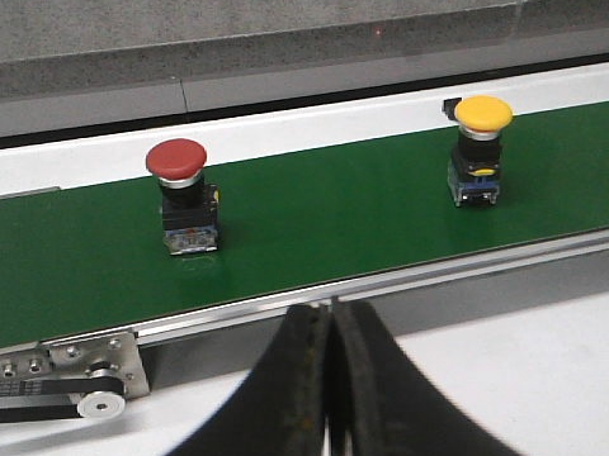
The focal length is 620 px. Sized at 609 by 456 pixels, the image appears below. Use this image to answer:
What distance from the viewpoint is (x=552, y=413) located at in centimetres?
40.2

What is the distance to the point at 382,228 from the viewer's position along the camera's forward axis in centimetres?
43.8

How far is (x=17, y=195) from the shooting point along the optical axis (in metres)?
0.488

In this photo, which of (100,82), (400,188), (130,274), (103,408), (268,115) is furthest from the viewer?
(268,115)

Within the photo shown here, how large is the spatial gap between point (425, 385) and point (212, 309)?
1.048 ft

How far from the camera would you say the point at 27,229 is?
18.10 inches

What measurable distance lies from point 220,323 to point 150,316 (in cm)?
4.4

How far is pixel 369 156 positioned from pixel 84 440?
11.34 inches

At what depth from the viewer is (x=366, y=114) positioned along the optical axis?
0.676 metres

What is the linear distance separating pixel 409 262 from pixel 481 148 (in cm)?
9.1

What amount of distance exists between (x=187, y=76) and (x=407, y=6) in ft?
0.802

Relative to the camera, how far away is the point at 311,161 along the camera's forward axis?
1.645 ft

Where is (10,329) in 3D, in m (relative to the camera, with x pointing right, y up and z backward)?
(-0.179, -0.062, -0.392)

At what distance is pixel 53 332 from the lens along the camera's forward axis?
38.8cm

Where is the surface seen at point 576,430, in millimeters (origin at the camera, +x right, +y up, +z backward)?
(171, -127, -393)

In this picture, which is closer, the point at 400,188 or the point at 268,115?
the point at 400,188

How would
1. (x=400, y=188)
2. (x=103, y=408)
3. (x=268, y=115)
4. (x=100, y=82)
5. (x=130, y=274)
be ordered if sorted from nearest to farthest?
(x=103, y=408) → (x=130, y=274) → (x=400, y=188) → (x=100, y=82) → (x=268, y=115)

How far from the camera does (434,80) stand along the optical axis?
0.712 metres

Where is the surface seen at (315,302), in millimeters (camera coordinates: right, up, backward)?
(7, -49, -418)

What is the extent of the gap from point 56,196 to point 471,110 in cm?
31.5

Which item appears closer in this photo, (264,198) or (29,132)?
(264,198)

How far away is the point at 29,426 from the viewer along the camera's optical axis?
0.418 metres
